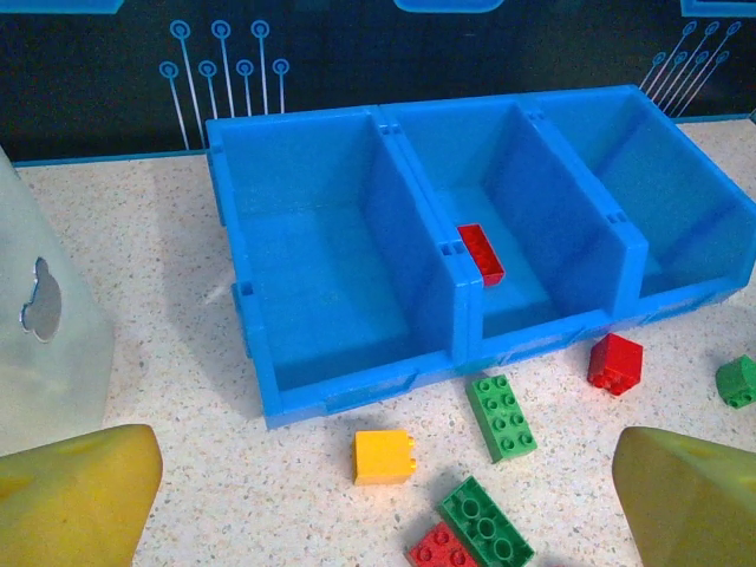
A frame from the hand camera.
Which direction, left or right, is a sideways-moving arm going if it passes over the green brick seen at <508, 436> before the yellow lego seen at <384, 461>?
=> Left
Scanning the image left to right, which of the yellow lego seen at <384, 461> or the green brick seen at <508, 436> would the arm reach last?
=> The green brick
